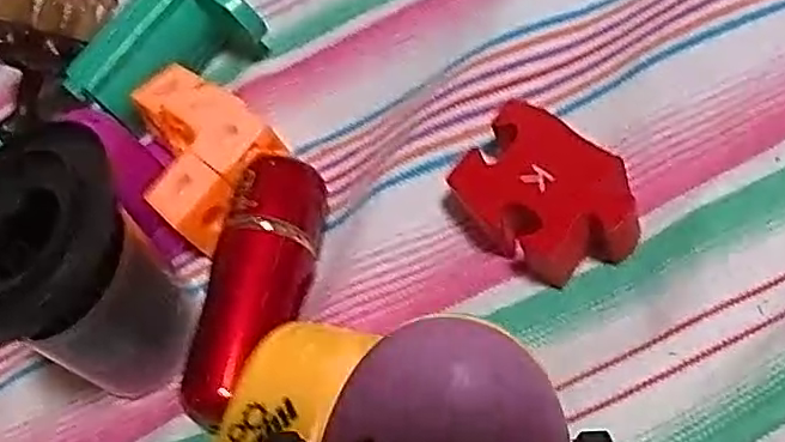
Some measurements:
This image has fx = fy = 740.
Mirror this picture across its vertical midline: is the red metallic tube now left or right of centre?
Answer:
right
Using a camera frame where z increases straight out from the lens, is the z value of the teal spool smaller than that of the yellow cylinder @ [284, 388]?
Answer:
no
Sweeping a vertical line from the image's left edge toward its right, would it reach the black cylinder @ [34, 255] before the yellow cylinder @ [284, 388]?
Answer:
yes
If the photo is rotated 180 degrees, on which side of the black cylinder @ [34, 255] does the yellow cylinder @ [284, 388] appear, left or right?
Answer:
left
Say someone nudges the teal spool straight away from the middle of the picture. Would it slide right or left?
Answer:
left
